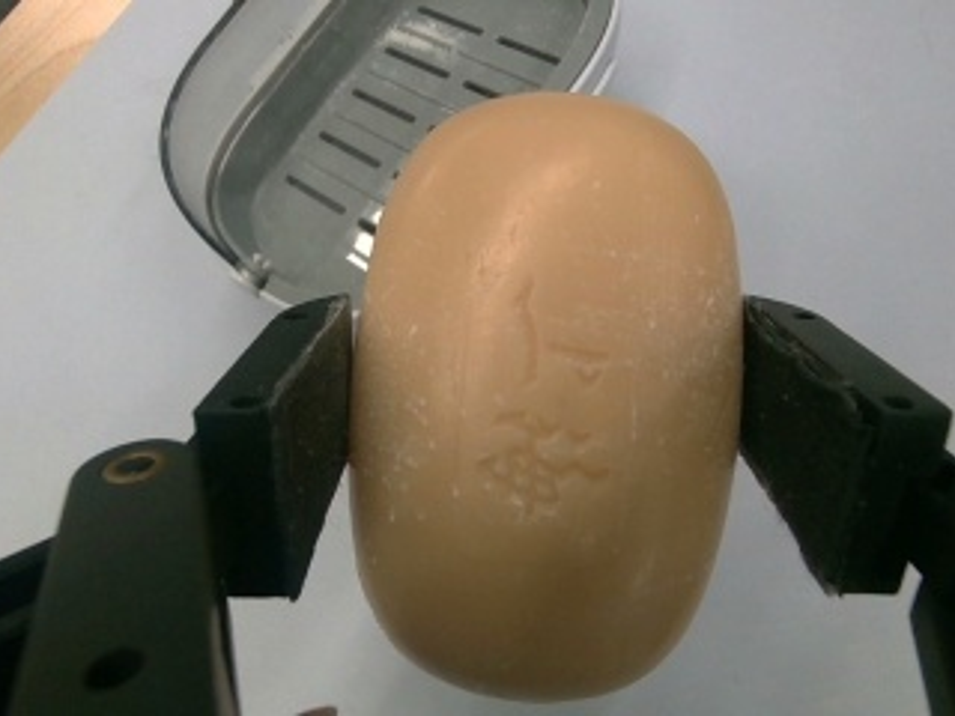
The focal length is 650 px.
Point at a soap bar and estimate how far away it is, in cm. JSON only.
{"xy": [547, 374], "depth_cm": 7.9}
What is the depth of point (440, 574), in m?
0.08
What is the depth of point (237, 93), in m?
0.17
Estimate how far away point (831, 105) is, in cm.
20.9
